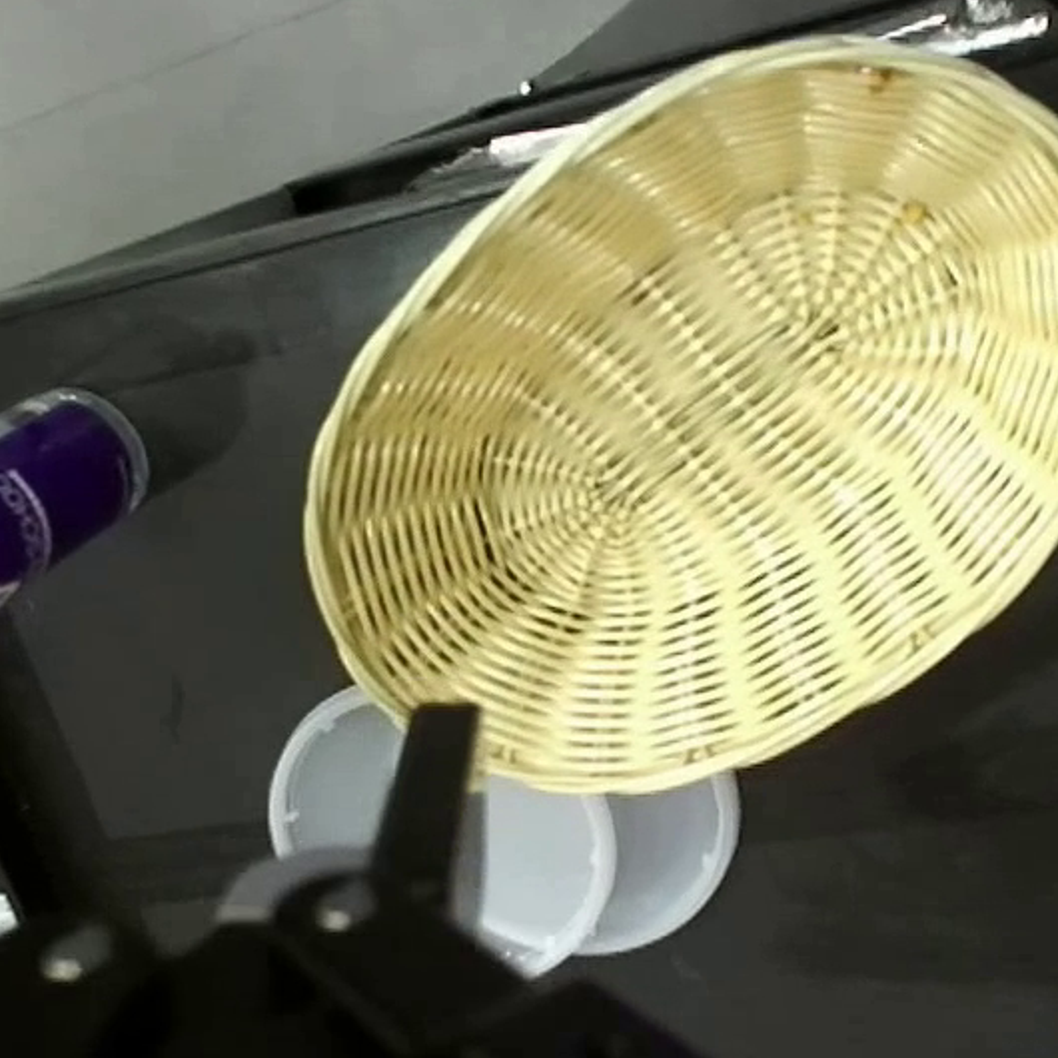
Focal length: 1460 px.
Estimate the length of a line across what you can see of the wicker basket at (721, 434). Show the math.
Real size ≈ 16.4 cm
Edge pixels: (529, 173), (924, 670)
Size in the image = √((924 − 529)² + (670 − 173)²) = 635 px
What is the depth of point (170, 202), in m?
1.325
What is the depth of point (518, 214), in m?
0.369
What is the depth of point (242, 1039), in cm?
10.9
